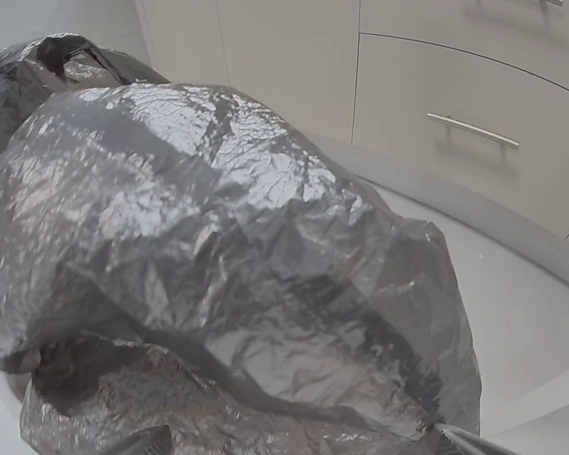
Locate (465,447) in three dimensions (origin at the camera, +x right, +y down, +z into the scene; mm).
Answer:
(57, 64, 55)

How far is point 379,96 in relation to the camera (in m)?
0.48

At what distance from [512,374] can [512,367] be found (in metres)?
0.01

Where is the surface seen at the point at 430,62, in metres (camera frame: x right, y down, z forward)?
(0.227, -0.278, 0.390)

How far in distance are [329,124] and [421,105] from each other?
0.686 feet

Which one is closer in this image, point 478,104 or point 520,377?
point 520,377

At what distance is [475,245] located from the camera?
0.50m

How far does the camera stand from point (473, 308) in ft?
1.27

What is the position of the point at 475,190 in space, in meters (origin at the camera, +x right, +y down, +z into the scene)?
(0.344, -0.083, 0.442)

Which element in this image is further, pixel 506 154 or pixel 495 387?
pixel 506 154

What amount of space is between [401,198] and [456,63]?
0.32m

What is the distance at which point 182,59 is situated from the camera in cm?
78.1

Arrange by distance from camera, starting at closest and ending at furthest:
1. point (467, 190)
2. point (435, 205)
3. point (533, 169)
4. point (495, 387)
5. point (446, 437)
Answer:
point (446, 437) → point (495, 387) → point (533, 169) → point (467, 190) → point (435, 205)

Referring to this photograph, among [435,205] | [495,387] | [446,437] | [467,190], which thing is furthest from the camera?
[435,205]

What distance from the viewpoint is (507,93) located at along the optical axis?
33.0cm

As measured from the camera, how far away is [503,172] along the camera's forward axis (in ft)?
1.28

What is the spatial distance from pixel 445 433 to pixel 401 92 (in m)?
0.52

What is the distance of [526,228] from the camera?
0.42m

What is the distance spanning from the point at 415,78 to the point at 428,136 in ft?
0.34

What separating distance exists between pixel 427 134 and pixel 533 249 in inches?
12.75

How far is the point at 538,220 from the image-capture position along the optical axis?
37.3cm

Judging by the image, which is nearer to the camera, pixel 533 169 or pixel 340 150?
pixel 533 169

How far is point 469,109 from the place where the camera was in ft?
1.26
